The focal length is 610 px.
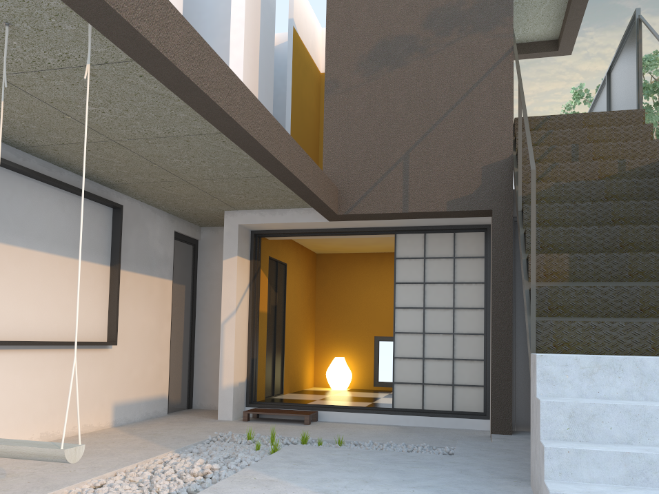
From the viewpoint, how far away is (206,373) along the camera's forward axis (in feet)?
23.3

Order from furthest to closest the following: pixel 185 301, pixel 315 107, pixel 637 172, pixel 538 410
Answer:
pixel 315 107 → pixel 185 301 → pixel 637 172 → pixel 538 410

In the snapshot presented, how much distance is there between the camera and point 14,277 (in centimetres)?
436

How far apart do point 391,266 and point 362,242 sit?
3.35ft

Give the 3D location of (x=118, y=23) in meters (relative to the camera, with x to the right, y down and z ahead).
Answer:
(-0.81, -0.86, 2.43)

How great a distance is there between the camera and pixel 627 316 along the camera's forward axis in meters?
3.53

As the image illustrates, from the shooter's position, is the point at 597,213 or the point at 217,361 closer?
the point at 597,213

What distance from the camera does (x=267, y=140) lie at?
3955 mm

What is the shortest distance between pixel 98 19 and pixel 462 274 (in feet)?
15.1

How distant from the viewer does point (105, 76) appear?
128 inches

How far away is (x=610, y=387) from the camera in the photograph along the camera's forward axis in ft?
9.71

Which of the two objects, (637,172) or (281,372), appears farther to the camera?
(281,372)

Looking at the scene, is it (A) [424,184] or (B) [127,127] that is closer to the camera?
(B) [127,127]

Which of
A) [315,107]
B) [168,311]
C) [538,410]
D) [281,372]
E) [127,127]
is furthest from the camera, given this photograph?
[315,107]

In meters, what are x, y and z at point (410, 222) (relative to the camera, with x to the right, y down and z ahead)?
(0.81, -0.24, 6.13)

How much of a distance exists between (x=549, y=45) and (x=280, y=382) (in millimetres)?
6161

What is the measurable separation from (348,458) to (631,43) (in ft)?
16.4

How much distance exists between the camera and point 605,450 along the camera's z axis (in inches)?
101

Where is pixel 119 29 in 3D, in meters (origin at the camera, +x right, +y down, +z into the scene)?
(-0.83, -0.85, 2.47)

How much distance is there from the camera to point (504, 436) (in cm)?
507

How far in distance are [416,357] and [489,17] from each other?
3.29m

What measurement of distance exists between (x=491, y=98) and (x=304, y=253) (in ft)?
12.8

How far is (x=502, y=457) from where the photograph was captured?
4090 mm
